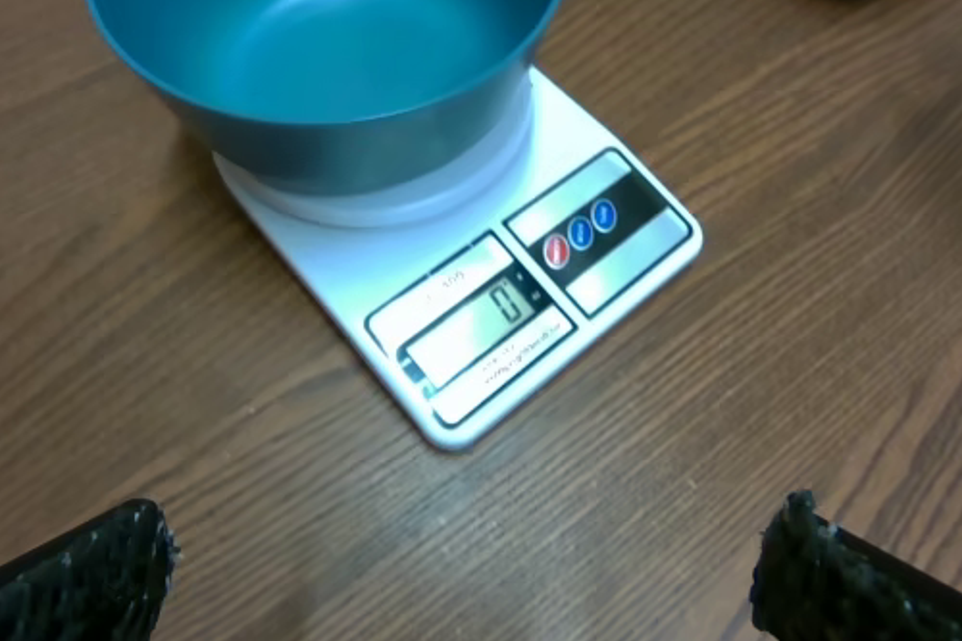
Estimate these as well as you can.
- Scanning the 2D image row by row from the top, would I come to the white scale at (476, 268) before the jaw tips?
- yes
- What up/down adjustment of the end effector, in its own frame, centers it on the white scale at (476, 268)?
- down: 2.3 cm
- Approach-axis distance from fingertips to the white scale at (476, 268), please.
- approx. 16.8 cm
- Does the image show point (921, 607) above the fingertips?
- no
